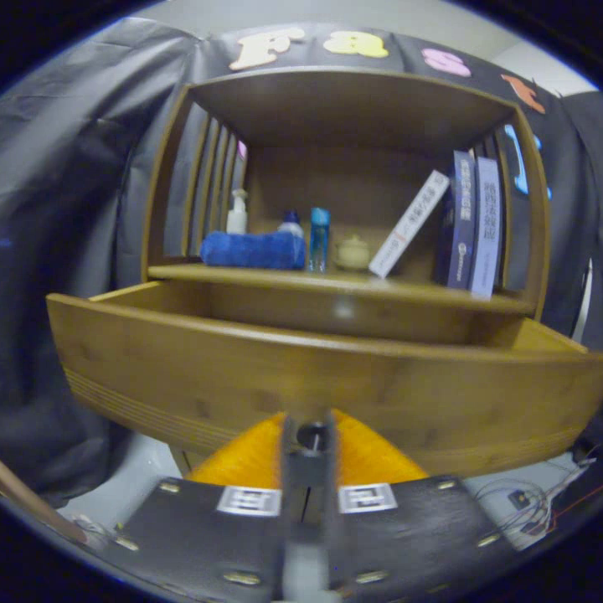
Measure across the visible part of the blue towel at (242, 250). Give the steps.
True span ≈ 16.9 cm
Opposite edges: (200, 250), (306, 250)
Apparent span = 306 − 200 = 106 px
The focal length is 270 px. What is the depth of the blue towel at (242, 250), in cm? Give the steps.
Distance from the camera = focal length × true span / apparent span = 270 × 16.9 / 106 = 43.0 cm
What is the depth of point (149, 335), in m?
0.166
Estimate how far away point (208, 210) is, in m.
0.481
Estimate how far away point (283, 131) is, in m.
0.494
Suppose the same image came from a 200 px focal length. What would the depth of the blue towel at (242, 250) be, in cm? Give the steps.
Distance from the camera = focal length × true span / apparent span = 200 × 16.9 / 106 = 31.9 cm
